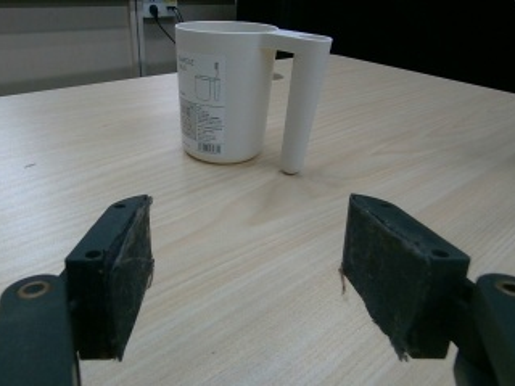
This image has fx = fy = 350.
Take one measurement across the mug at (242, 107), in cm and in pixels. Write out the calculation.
Real span: about 11.3 cm
Opposite edges: (235, 163), (255, 23)
Span in the image = sqrt((255 - 235)^2 + (163 - 23)^2) = 141 px
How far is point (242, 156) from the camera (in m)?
0.276
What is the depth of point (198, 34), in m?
0.226
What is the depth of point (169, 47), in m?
1.658
